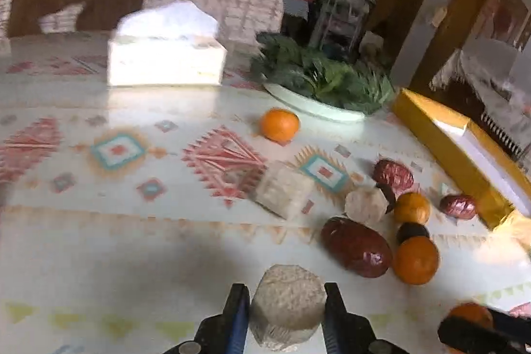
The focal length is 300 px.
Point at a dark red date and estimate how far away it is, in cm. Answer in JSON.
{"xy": [356, 246], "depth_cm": 17.7}
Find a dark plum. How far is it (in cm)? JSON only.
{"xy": [412, 231], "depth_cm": 21.3}
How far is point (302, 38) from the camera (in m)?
3.396
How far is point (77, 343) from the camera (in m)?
0.106
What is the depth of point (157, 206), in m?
0.181
